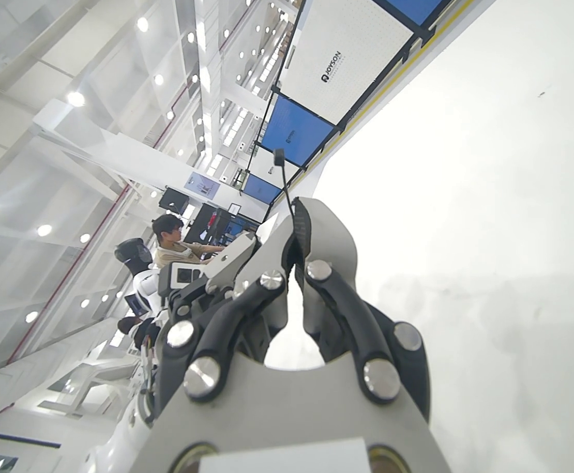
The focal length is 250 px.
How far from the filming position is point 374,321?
75mm

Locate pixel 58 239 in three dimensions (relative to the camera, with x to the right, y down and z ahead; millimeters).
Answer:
(-4540, 19, 4891)

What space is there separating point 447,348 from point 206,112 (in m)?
7.141

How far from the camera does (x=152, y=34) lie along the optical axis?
4251 millimetres

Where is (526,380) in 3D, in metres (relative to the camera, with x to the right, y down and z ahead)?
(0.131, 0.078, 0.125)

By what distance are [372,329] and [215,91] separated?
7108 millimetres

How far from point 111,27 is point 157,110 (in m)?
1.880

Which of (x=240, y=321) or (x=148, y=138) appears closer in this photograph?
(x=240, y=321)

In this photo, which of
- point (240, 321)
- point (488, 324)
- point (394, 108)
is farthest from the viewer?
point (394, 108)

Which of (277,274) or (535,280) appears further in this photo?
(535,280)

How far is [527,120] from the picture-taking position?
0.571 feet

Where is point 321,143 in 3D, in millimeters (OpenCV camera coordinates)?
(544, -1401, 3337)

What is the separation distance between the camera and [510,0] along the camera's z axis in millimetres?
237

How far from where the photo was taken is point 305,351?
1.190 feet

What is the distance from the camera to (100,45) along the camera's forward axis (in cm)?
353.1

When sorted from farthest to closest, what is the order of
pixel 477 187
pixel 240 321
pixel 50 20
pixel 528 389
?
1. pixel 50 20
2. pixel 477 187
3. pixel 528 389
4. pixel 240 321

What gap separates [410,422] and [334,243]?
0.063 meters

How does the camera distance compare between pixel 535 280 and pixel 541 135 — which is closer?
pixel 535 280

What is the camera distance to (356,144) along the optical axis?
53.5 cm

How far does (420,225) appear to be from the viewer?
0.245 m

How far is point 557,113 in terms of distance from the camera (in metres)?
0.155

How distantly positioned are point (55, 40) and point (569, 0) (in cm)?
556.2

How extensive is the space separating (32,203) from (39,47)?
2414 mm
